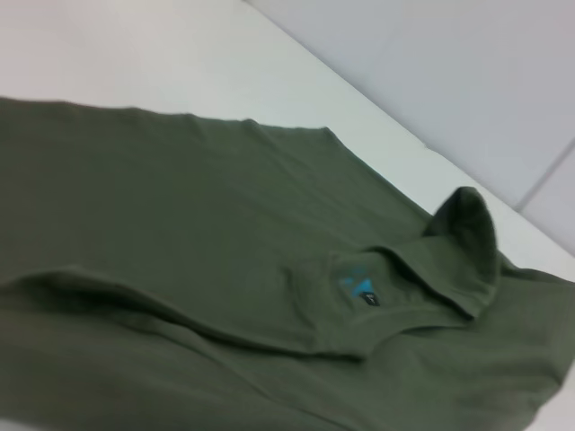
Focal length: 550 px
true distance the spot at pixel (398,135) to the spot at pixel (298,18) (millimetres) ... 400
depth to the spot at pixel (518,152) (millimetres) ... 896
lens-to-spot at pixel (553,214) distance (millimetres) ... 866
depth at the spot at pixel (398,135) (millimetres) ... 939
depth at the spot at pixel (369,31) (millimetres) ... 1063
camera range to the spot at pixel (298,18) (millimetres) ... 1170
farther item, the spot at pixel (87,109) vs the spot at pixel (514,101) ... spot at pixel (514,101)
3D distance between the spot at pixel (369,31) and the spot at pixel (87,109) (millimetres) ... 738
